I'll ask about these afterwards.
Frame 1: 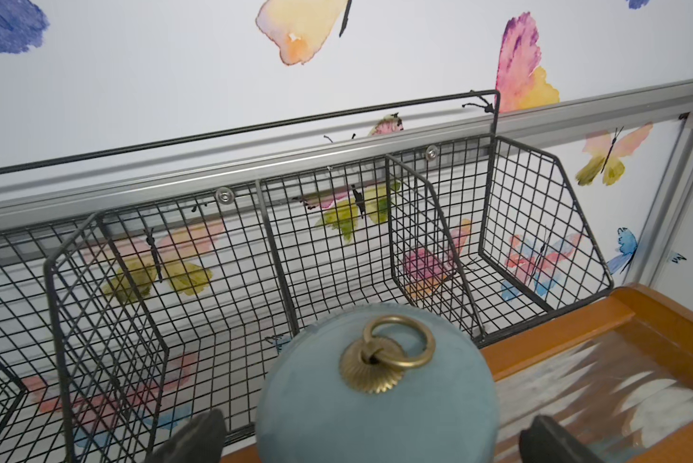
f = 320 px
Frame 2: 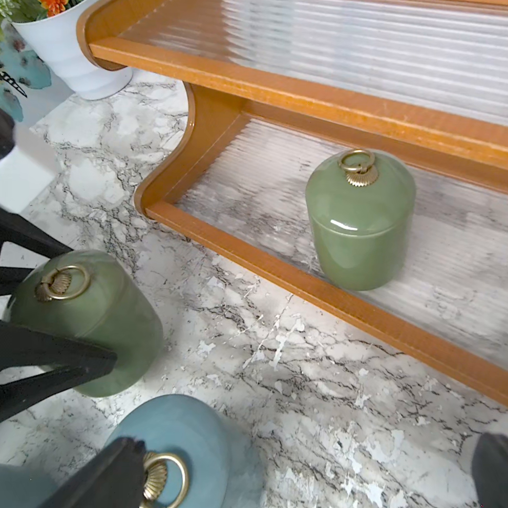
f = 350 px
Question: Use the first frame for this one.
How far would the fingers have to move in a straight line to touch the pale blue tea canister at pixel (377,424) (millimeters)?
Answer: 5 mm

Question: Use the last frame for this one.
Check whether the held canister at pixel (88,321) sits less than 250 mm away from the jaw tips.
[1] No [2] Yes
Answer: 2

